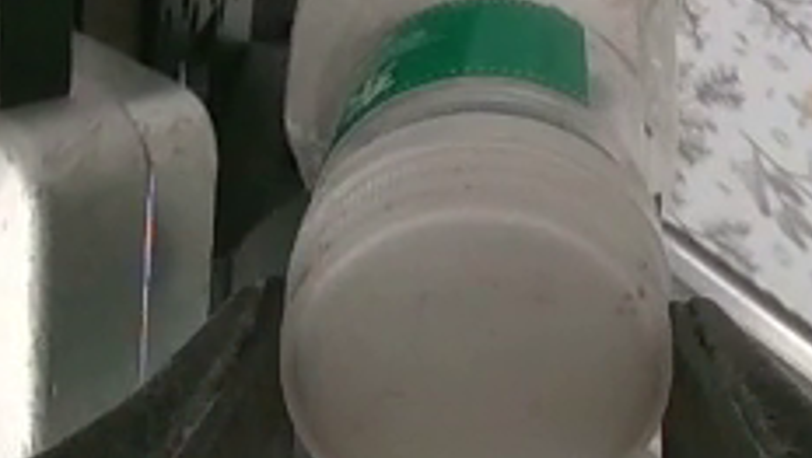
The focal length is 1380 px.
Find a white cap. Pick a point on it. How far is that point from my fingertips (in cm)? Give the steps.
Where the fingertips would meet: at (484, 318), depth: about 14.9 cm
White cap: at (474, 319), depth: about 13.2 cm
Forward = object depth - fingertip depth = 13.2 - 14.9 = -1.7 cm
Right of the fingertips: about -0.1 cm
Down from the fingertips: about -0.2 cm
Distance = sqrt(forward^2 + right^2 + down^2) = sqrt((-1.7)^2 + (-0.1)^2 + (-0.2)^2) = 1.7 cm
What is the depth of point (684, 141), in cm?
45.4
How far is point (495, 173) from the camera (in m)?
0.135
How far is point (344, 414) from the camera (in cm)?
13.5
